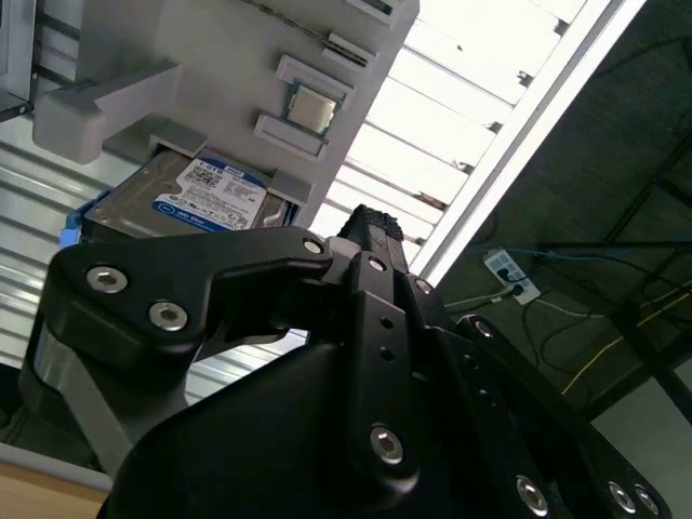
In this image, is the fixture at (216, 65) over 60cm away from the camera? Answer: No
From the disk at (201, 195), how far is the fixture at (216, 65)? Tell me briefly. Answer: Estimated: 10.7cm.
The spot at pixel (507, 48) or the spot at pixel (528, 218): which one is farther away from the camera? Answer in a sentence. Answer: The more distant is the spot at pixel (528, 218).
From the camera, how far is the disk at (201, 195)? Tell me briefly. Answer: Estimated at 29.3cm.
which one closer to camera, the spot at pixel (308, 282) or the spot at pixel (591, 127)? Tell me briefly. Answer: Looks like the spot at pixel (308, 282).
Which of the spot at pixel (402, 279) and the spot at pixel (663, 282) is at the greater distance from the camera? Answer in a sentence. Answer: The spot at pixel (663, 282) lies farther out.
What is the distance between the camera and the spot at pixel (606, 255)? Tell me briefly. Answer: Close to 129.3cm.
